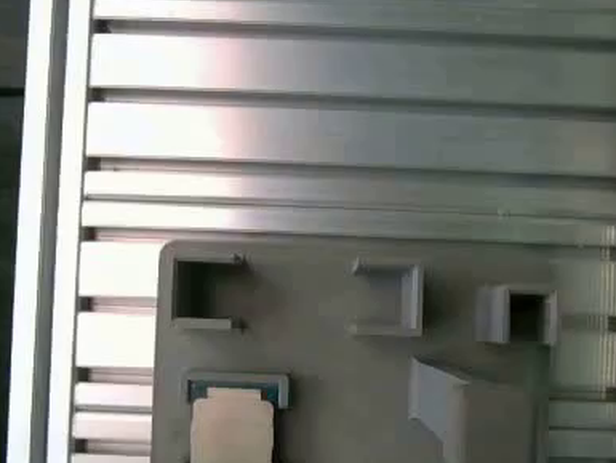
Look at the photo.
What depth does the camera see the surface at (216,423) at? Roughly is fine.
0.33 m
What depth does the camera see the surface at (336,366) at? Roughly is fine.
0.34 m
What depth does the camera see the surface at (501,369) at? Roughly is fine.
0.34 m
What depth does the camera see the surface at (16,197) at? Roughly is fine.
1.23 m
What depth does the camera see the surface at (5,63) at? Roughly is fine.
1.28 m
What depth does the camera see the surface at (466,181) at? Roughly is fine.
0.36 m
